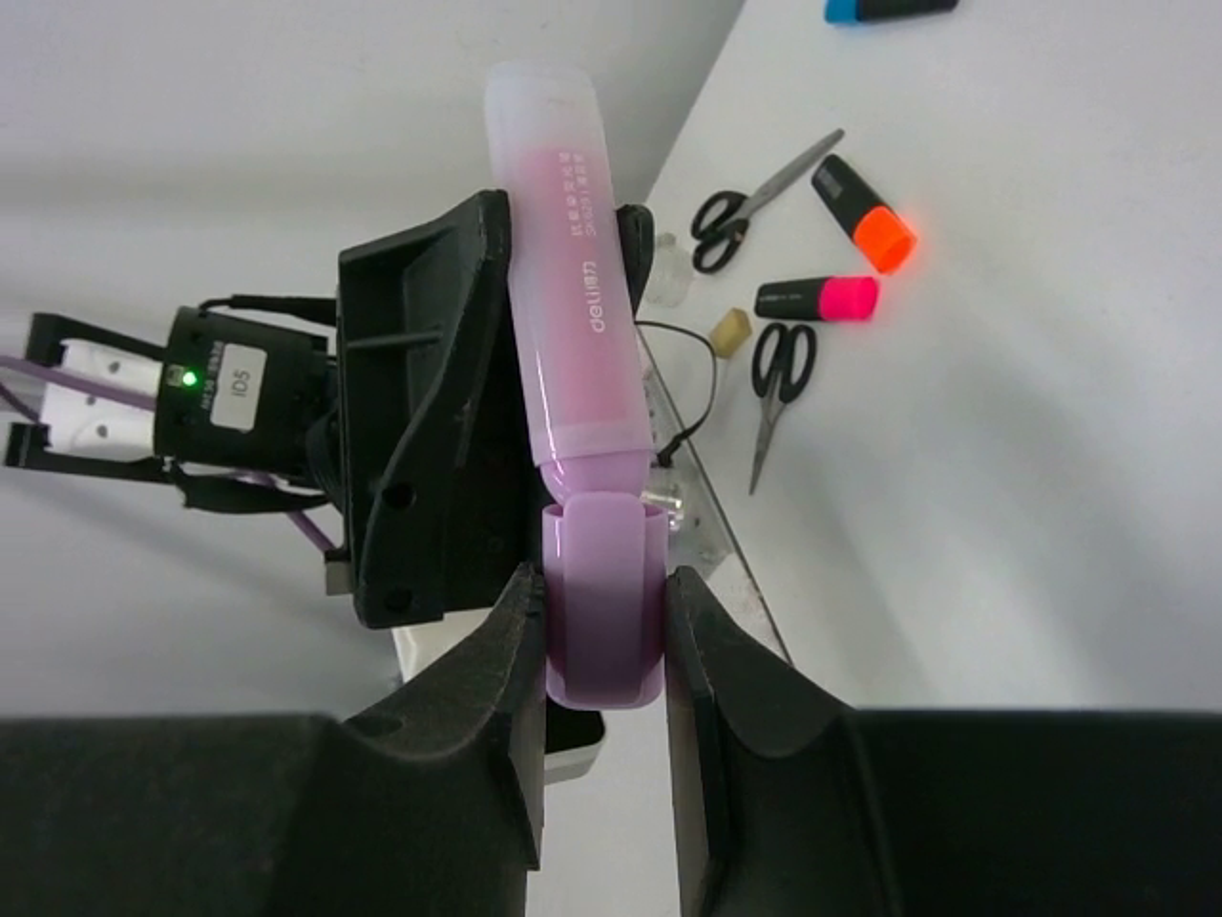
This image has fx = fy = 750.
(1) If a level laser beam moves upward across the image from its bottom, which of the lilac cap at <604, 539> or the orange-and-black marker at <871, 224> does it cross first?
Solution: the lilac cap
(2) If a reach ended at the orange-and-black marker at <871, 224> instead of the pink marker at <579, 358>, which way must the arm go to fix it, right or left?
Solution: left
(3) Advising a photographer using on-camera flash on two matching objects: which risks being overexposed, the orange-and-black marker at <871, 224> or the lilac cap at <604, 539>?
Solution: the lilac cap
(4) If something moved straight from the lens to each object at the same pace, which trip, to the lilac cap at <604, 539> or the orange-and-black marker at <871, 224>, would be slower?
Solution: the orange-and-black marker
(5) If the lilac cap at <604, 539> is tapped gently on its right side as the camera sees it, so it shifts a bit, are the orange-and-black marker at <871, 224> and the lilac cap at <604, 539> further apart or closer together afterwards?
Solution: further apart
